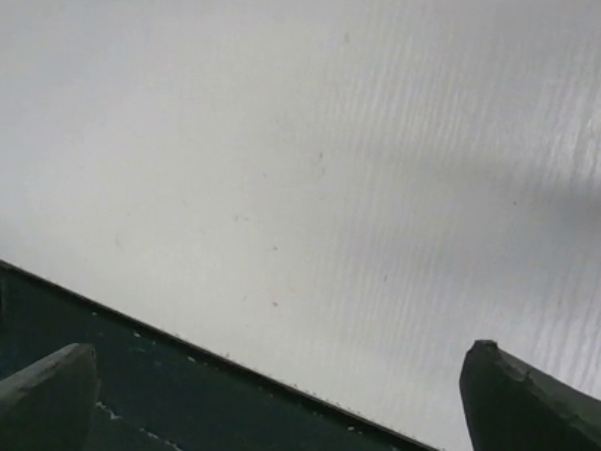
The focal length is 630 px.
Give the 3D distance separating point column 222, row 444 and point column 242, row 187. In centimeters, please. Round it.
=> Approx. 15 cm.
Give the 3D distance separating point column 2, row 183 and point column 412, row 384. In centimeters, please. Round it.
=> Approx. 31 cm.
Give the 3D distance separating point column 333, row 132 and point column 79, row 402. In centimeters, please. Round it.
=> Approx. 19 cm.
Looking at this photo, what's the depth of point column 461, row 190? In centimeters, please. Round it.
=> Approx. 27 cm.
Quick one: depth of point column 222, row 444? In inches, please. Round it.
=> Approx. 14 in.
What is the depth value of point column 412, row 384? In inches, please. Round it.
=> Approx. 11 in.
